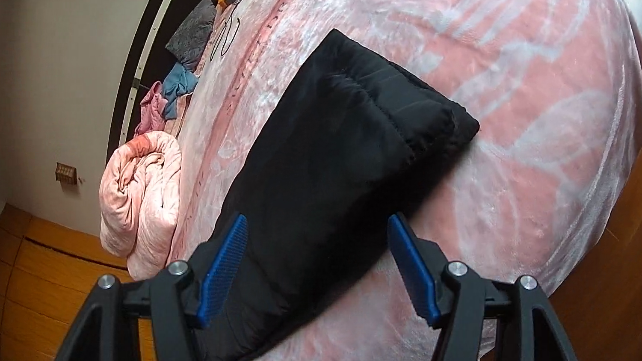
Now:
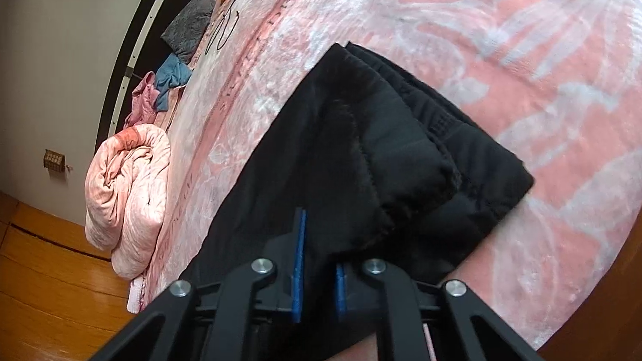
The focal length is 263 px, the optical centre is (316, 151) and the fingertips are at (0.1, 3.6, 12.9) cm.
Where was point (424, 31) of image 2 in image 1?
[393, 20]
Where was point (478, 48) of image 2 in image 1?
[435, 27]
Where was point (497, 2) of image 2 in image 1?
out of view
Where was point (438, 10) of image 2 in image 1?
[405, 0]
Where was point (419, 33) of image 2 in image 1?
[390, 21]
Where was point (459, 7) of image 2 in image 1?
out of view
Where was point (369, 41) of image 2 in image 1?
[351, 34]
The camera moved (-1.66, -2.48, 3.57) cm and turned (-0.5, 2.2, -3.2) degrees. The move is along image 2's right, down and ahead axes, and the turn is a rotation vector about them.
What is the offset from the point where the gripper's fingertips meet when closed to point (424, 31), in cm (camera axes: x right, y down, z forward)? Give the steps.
In image 1: (393, 20)
Lens distortion: too large to triangulate
Depth ~ 18.6 cm
Right of the camera ~ 8.8 cm
Down from the camera ~ -9.8 cm
From the fingertips = (right, down, depth) - fingertips = (8.8, -9.8, 18.6) - (0.1, 3.6, 12.9) = (8.7, -13.4, 5.7) cm
Is that point where the fingertips would close? no
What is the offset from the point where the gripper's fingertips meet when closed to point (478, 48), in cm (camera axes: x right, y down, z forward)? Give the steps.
In image 1: (435, 27)
Lens distortion: too large to triangulate
Depth ~ 14.2 cm
Right of the camera ~ 10.9 cm
Down from the camera ~ -6.9 cm
From the fingertips = (right, down, depth) - fingertips = (10.9, -6.9, 14.2) - (0.1, 3.6, 12.9) = (10.8, -10.5, 1.3) cm
Is that point where the fingertips would close? no
